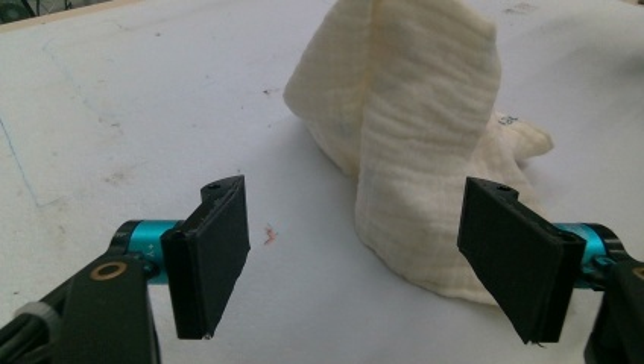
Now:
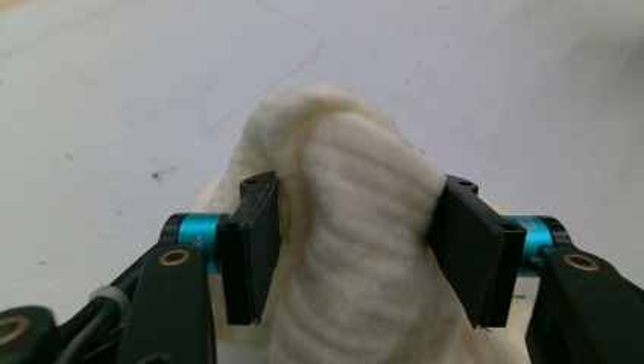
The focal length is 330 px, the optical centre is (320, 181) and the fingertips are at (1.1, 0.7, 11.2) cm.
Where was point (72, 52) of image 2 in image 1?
[205, 22]
